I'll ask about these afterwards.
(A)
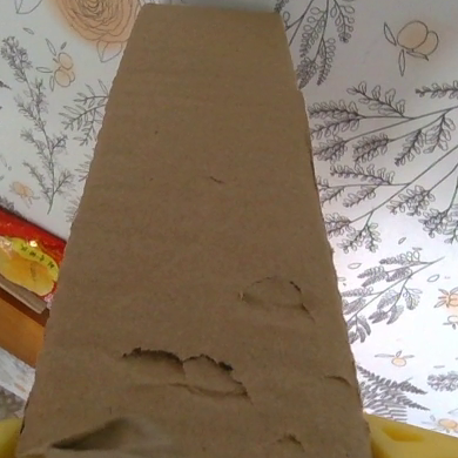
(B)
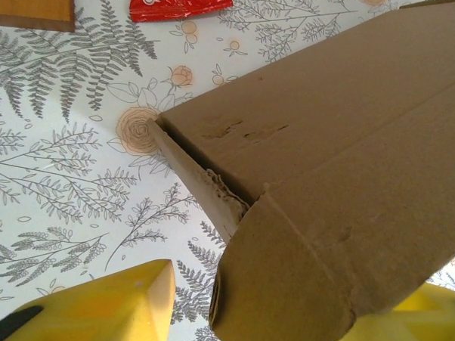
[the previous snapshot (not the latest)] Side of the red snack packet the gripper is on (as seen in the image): right
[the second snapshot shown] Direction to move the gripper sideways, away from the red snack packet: right.
